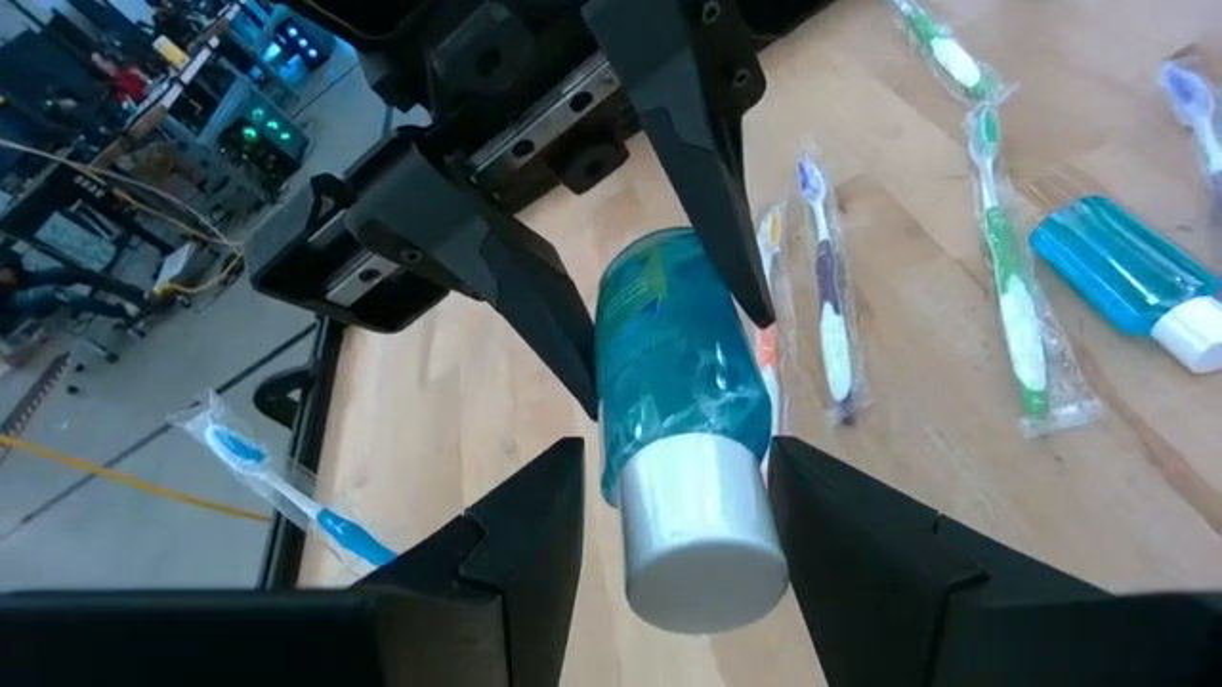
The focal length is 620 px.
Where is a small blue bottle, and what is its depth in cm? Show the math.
Position in the image: (1138, 279)
Edge pixels: (1110, 321), (1171, 242)
Apparent size = √((1171 - 1110)² + (321 - 242)²) = 100 px
Actual size ≈ 4.0 cm
Distance from the camera = focal length · actual size / apparent size = 620 · 4.0 / 100 = 24.8 cm
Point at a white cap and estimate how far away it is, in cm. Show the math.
Position in the image: (707, 575)
Edge pixels: (696, 433), (710, 633)
Apparent size = √((710 - 696)² + (633 - 433)²) = 200 px
Actual size ≈ 3.1 cm
Distance from the camera = focal length · actual size / apparent size = 620 · 3.1 / 200 = 9.6 cm
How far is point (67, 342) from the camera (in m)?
4.247
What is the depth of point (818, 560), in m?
0.085
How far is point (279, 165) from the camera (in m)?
4.275
